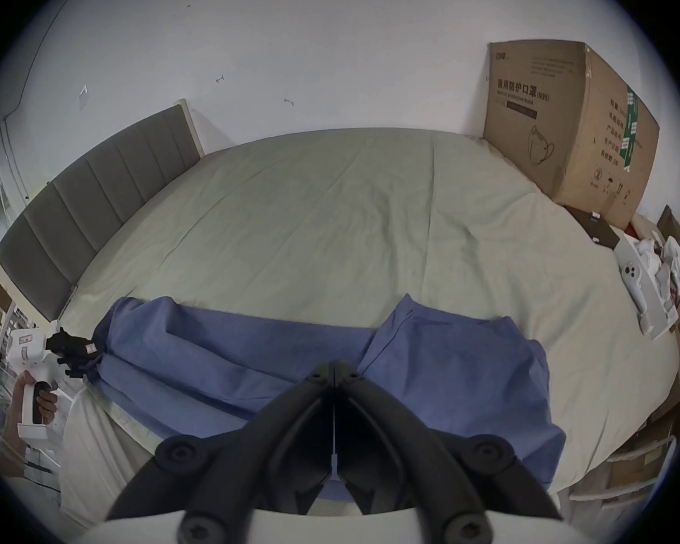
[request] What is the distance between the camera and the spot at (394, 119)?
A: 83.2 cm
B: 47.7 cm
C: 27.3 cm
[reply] A
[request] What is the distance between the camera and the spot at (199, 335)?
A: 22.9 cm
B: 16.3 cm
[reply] A
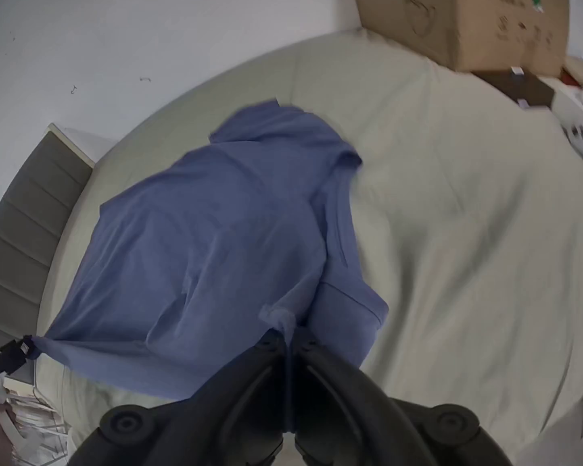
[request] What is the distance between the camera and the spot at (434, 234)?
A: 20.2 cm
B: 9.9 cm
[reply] A
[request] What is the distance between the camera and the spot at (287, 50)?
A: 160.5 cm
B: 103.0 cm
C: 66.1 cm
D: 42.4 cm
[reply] C
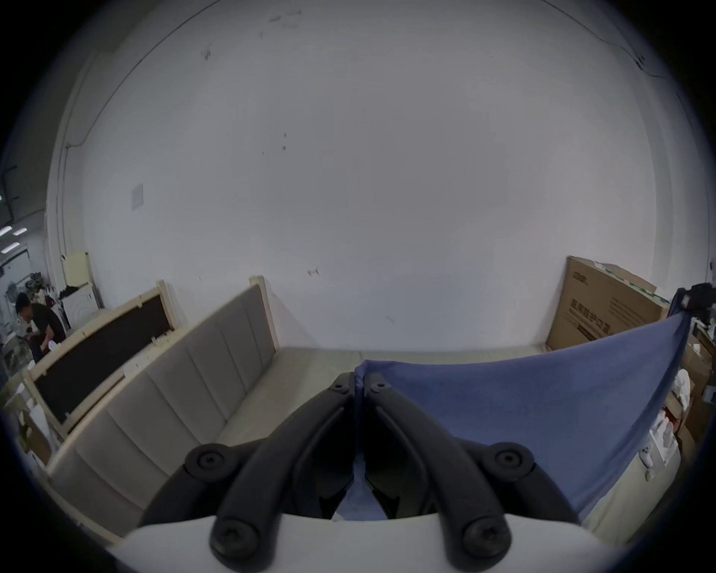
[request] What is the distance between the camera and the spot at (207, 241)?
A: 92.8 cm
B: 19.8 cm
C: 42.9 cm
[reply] A
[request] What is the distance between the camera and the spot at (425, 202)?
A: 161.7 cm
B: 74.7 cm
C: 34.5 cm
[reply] B
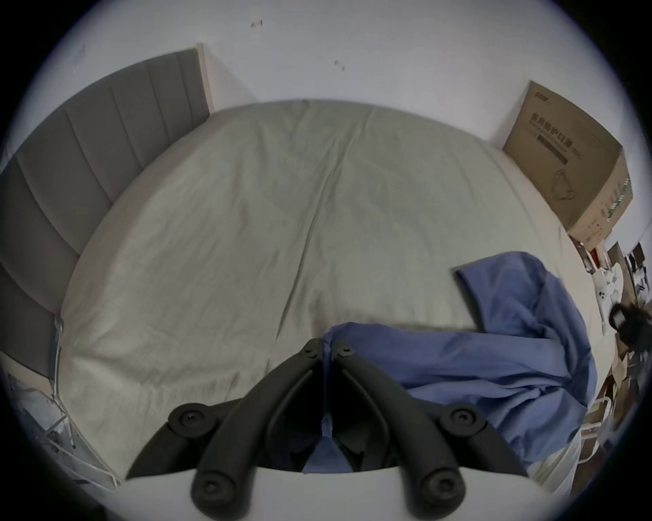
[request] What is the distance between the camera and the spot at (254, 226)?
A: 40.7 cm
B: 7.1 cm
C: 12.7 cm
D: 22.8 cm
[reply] D
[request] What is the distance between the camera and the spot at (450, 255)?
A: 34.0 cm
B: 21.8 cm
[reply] B
